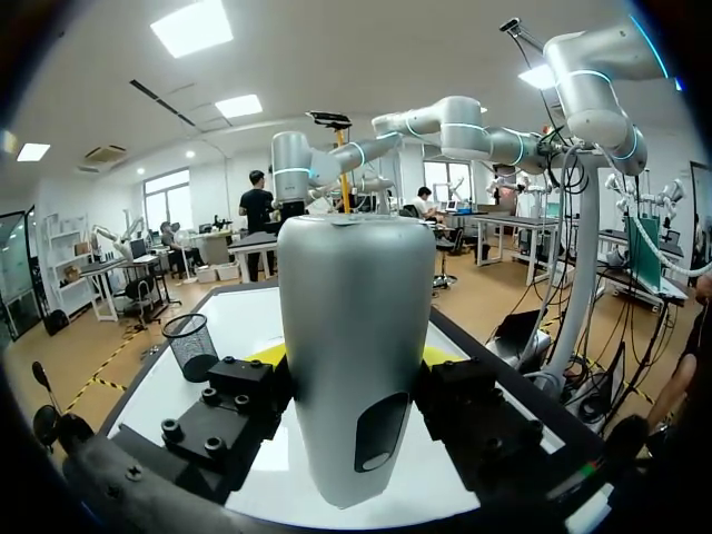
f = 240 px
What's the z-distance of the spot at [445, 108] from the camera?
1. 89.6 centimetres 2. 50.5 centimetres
2
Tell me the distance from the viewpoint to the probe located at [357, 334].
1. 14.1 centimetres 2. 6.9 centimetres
2
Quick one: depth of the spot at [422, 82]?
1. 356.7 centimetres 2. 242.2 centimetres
2
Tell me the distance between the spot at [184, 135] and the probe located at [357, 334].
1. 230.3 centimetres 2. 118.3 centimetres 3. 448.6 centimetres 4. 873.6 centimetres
3
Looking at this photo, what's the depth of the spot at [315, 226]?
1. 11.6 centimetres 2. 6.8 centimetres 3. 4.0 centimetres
2
